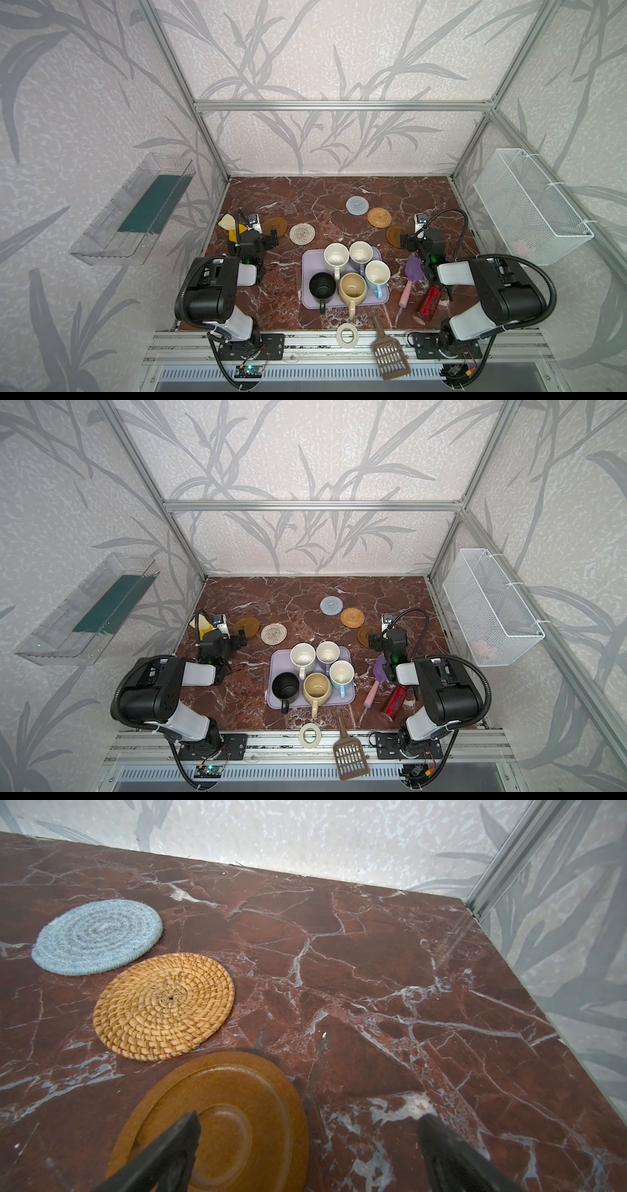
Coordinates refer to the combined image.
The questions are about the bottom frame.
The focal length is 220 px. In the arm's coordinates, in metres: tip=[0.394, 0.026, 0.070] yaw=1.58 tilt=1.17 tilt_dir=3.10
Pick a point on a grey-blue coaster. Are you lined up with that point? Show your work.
Grey-blue coaster: pixel (98, 936)
Spot straight below the gripper: (293, 1146)
Error right in the picture ≈ -0.201 m
Error up in the picture ≈ 0.169 m
Picture right, in the arm's axes = (cos(yaw), sin(yaw)) = (cos(1.58), sin(1.58)) = (-0.009, 1.000)
Picture up, in the arm's axes = (-sin(yaw), cos(yaw)) = (-1.000, -0.009)
Move = error right * picture right + error up * picture up = -0.201 * (-0.009, 1.000) + 0.169 * (-1.000, -0.009) = (-0.167, -0.203) m
Goal = tip + move = (0.394, 0.026) + (-0.167, -0.203) = (0.227, -0.177) m
Distance to move = sqrt((-0.167)^2 + (-0.203)^2) = 0.263 m
Lined up (within 0.02 m)? 0.263 >= 0.02, so no
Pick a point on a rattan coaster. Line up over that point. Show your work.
Rattan coaster: pixel (163, 1006)
Spot straight below the gripper: (293, 1146)
Error right in the picture ≈ -0.111 m
Error up in the picture ≈ 0.094 m
Picture right, in the arm's axes = (cos(yaw), sin(yaw)) = (cos(1.58), sin(1.58)) = (-0.009, 1.000)
Picture up, in the arm's axes = (-sin(yaw), cos(yaw)) = (-1.000, -0.009)
Move = error right * picture right + error up * picture up = -0.111 * (-0.009, 1.000) + 0.094 * (-1.000, -0.009) = (-0.093, -0.112) m
Goal = tip + move = (0.394, 0.026) + (-0.093, -0.112) = (0.301, -0.086) m
Distance to move = sqrt((-0.093)^2 + (-0.112)^2) = 0.146 m
Lined up before the move (within 0.02 m)? 0.146 >= 0.02, so no
